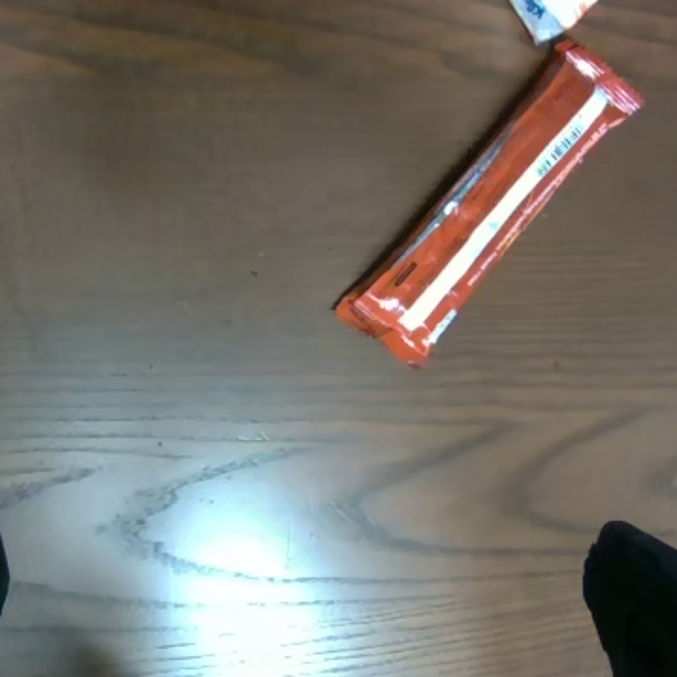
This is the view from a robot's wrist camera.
Distance the end effector must still advance to draw even with the bar, in mm? Tell me briefly.

About 224 mm, forward only.

Give the two-axis move, ignoring depth, that centers the gripper on the bar. (in mm) Tell me briefly.

Translate 96 mm to the right and 1 mm up.

